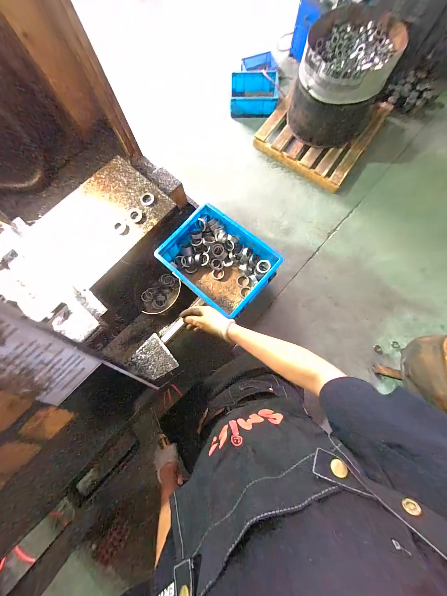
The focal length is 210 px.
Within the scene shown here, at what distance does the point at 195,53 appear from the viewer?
1779 millimetres

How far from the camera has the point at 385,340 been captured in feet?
4.658

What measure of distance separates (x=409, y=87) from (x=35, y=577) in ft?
11.621

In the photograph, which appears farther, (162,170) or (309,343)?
(309,343)

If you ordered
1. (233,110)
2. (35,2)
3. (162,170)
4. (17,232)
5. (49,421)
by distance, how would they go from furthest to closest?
(233,110)
(162,170)
(17,232)
(35,2)
(49,421)

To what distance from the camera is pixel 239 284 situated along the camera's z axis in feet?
2.469

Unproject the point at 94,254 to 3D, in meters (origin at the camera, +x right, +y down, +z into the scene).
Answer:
(-0.423, -0.142, 0.685)

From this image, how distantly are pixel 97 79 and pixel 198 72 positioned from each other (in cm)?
171.3

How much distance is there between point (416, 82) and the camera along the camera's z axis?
1.564 metres

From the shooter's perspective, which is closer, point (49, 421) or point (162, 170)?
point (49, 421)

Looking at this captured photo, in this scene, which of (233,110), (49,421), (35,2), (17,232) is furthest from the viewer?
(233,110)

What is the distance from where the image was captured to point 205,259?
75.9 cm

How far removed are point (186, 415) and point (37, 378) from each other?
44.0 centimetres

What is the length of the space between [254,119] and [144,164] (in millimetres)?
1420

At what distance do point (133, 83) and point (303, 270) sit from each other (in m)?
1.954

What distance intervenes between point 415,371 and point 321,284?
2.345 ft

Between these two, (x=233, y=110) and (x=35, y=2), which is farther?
(x=233, y=110)

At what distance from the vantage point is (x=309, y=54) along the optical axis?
47.55 inches

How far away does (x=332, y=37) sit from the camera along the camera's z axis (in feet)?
4.284

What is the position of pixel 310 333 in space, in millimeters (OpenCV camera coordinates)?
(612, 249, 1466)

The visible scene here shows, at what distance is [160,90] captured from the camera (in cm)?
165.9

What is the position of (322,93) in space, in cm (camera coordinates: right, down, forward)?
(61.0, -125.7, 127.8)

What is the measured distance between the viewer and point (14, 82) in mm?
738
